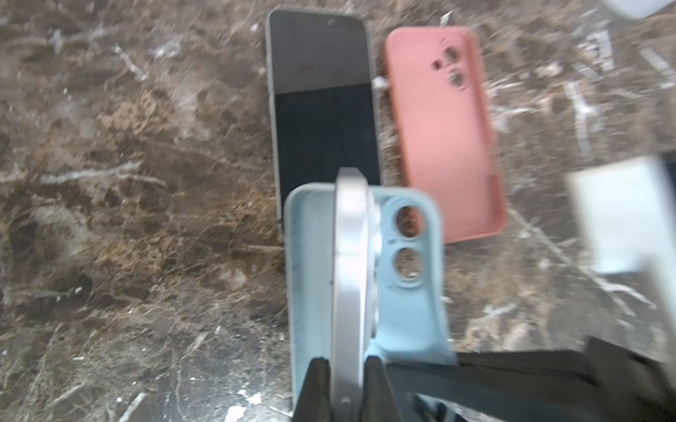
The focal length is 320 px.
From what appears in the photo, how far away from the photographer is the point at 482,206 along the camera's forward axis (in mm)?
240

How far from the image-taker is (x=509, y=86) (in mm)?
261

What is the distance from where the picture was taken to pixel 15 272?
169 millimetres

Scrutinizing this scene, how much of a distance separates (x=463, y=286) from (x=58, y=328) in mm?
241

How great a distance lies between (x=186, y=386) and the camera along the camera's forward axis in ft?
0.601

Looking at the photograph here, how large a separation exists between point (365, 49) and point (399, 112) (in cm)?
4.7

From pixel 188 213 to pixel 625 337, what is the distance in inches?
13.50

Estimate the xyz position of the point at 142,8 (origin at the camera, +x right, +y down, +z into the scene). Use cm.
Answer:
(-12.0, -11.8, 19.6)

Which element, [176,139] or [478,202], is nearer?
[176,139]

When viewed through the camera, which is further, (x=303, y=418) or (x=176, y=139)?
(x=176, y=139)

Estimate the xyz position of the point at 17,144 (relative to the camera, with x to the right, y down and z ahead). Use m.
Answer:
(-0.171, -0.034, 0.173)

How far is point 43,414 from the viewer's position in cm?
16.7

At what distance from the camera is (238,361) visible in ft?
0.626

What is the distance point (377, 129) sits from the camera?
21.9 cm

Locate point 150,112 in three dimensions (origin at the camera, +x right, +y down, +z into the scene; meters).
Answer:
(-0.111, -0.055, 0.191)

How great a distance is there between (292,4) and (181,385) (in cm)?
23.5

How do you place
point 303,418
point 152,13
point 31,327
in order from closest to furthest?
point 303,418
point 31,327
point 152,13

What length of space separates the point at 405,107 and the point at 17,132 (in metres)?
0.230

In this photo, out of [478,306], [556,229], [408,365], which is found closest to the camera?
[408,365]

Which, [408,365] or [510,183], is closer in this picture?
[408,365]

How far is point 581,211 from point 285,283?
6.06 inches

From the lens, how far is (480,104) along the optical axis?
0.247 m

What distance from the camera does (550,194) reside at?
0.854ft
